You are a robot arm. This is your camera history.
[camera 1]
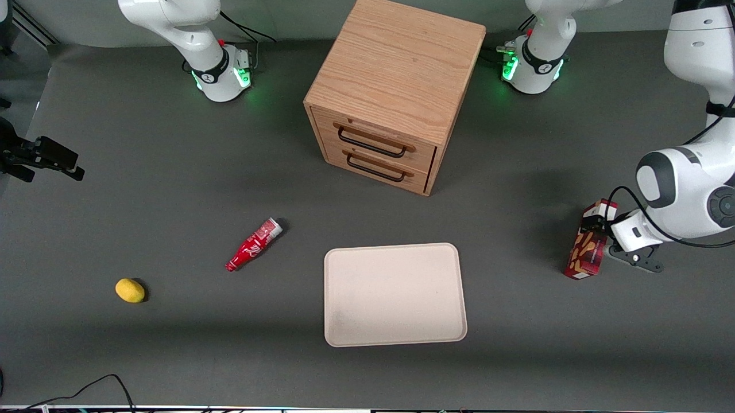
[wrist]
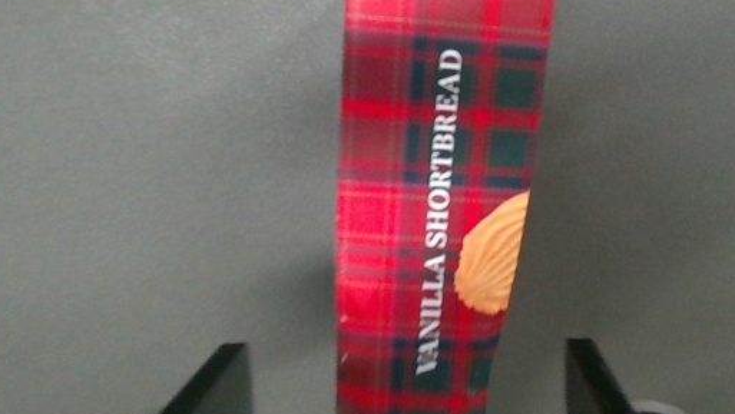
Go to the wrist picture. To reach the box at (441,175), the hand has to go right.
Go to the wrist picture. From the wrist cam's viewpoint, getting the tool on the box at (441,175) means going up.
